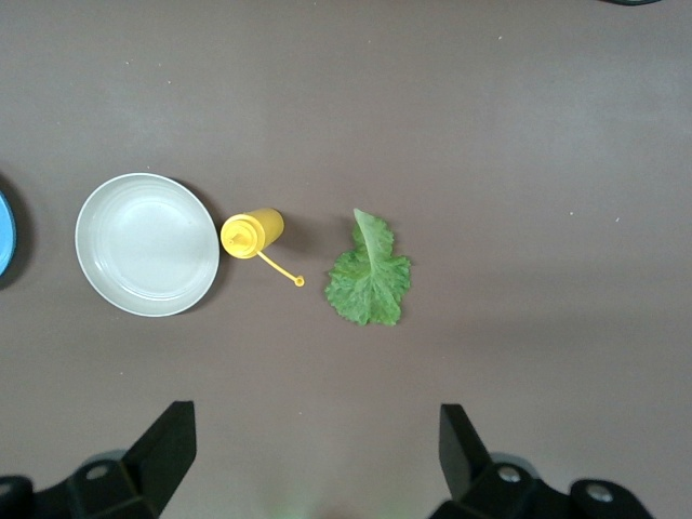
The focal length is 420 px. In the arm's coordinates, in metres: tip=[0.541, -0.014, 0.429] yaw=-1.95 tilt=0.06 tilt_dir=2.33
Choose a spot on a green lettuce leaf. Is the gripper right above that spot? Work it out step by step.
Green lettuce leaf: pixel (366, 289)
Spot straight below the gripper: (345, 252)
Error right in the picture ≈ 0.028 m
Error up in the picture ≈ -0.050 m
Picture right, in the arm's axes = (cos(yaw), sin(yaw)) = (cos(-1.95), sin(-1.95)) = (-0.370, -0.929)
Picture up, in the arm's axes = (-sin(yaw), cos(yaw)) = (0.929, -0.370)
Move = error right × picture right + error up × picture up = 0.028 × (-0.370, -0.929) + (-0.050) × (0.929, -0.370) = (-0.057, -0.008) m
Goal = tip + move = (0.541, -0.014) + (-0.057, -0.008) = (0.484, -0.022) m
Distance to move = √((-0.057)² + (-0.008)²) = 0.058 m
Lined up (within 0.02 m)? 0.058 ≥ 0.02, so no
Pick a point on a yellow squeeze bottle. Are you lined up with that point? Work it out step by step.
Yellow squeeze bottle: pixel (249, 233)
Spot straight below the gripper: (345, 252)
Error right in the picture ≈ -0.095 m
Error up in the picture ≈ 0.044 m
Picture right, in the arm's axes = (cos(yaw), sin(yaw)) = (cos(-1.95), sin(-1.95)) = (-0.370, -0.929)
Picture up, in the arm's axes = (-sin(yaw), cos(yaw)) = (0.929, -0.370)
Move = error right × picture right + error up × picture up = -0.095 × (-0.370, -0.929) + 0.044 × (0.929, -0.370) = (0.076, 0.072) m
Goal = tip + move = (0.541, -0.014) + (0.076, 0.072) = (0.617, 0.058) m
Distance to move = √(0.076² + 0.072²) = 0.105 m
Lined up (within 0.02 m)? 0.105 ≥ 0.02, so no
